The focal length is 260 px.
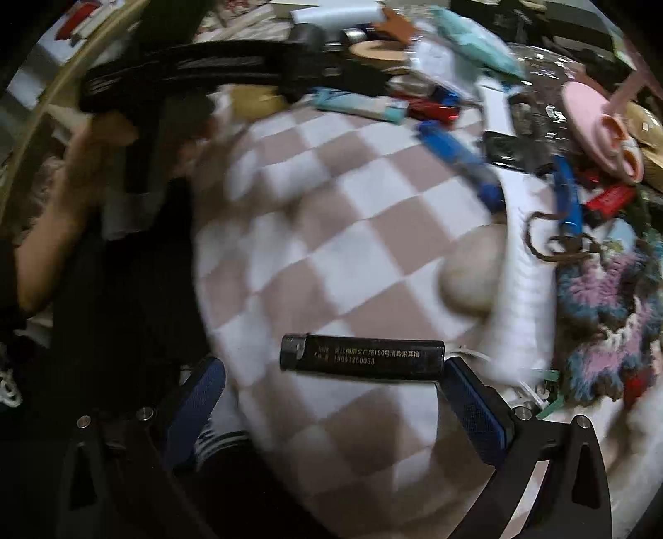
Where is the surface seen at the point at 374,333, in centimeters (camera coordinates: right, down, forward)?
(1.9, 2.3, 11.9)

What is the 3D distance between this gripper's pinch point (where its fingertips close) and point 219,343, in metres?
0.070

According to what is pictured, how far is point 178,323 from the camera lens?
150mm

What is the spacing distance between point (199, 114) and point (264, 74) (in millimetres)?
61

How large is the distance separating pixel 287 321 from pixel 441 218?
3.98 inches

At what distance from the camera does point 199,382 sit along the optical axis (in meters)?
0.085

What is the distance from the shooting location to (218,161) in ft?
0.607

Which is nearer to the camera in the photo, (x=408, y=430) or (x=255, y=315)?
(x=408, y=430)

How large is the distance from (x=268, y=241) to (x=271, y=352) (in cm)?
6.4

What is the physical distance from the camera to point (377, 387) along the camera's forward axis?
11.1 centimetres

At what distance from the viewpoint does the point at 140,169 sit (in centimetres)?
10.7

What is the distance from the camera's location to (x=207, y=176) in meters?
0.184

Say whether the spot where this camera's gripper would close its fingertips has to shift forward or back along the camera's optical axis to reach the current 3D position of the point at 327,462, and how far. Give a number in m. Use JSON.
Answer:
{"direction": "back", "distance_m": 0.023}

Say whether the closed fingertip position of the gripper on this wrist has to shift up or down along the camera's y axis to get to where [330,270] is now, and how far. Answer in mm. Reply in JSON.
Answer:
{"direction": "up", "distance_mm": 44}

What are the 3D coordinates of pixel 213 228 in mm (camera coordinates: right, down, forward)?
(-85, -40, 163)

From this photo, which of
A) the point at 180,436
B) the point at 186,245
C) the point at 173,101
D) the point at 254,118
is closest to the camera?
the point at 180,436

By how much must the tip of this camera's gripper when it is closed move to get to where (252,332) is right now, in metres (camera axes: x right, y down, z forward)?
(-0.046, -0.011, 0.005)

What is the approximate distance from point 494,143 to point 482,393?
162 millimetres

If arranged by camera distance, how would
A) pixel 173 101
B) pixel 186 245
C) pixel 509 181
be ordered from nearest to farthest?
1. pixel 173 101
2. pixel 509 181
3. pixel 186 245

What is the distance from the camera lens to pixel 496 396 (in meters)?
0.070

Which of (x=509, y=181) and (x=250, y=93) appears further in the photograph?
(x=250, y=93)

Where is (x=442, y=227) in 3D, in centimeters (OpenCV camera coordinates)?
(6.0, -3.1, 12.9)

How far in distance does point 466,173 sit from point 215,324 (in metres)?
0.182

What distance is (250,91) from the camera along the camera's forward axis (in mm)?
176

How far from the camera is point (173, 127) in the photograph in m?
0.100

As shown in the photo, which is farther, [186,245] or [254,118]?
[254,118]

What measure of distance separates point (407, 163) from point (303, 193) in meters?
0.070
